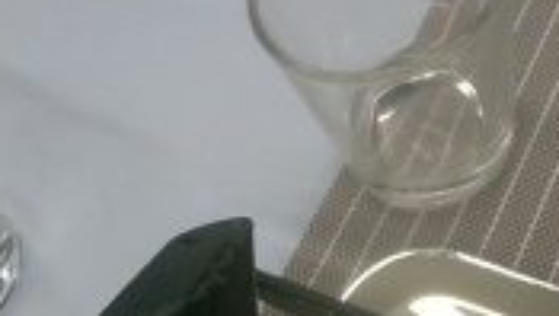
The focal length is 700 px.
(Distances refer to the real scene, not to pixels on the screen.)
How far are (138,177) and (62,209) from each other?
0.035 metres

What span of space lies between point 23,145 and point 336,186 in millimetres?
150

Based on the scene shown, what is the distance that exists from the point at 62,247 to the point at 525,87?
0.193 meters

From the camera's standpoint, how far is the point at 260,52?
31.2cm

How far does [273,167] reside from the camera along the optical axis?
0.914ft

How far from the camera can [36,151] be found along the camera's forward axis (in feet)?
1.073

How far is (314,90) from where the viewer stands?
0.193m

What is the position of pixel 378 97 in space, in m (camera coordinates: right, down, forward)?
(0.027, -0.016, 0.189)

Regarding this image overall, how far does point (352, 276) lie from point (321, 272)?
0.040 ft

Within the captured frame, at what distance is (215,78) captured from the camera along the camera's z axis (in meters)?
0.314

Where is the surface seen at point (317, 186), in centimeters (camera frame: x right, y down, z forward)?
(1.5, 1.1, 26.7)

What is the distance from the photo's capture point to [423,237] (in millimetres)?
240

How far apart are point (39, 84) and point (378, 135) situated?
0.200m

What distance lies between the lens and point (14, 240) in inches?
11.68

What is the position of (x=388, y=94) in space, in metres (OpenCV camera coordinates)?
(0.030, -0.017, 0.187)

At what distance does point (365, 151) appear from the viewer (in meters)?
0.218

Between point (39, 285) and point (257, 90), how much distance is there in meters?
0.115

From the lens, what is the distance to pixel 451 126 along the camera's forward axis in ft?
0.669
